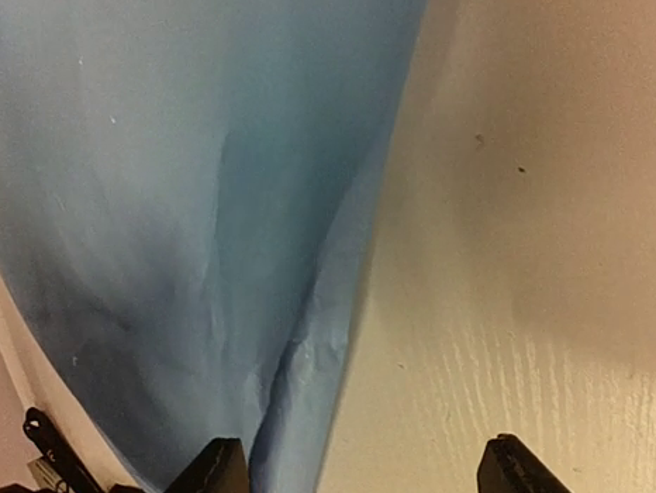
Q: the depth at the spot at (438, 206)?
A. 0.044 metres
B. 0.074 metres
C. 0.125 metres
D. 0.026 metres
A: C. 0.125 metres
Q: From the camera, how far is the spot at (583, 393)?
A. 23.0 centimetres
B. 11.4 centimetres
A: B. 11.4 centimetres
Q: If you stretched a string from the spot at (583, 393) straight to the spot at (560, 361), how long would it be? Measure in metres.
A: 0.012 metres
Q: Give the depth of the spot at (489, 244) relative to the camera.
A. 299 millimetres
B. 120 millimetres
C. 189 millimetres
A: B. 120 millimetres
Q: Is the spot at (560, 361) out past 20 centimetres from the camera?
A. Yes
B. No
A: B. No
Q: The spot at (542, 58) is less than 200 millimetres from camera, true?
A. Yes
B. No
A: A. Yes
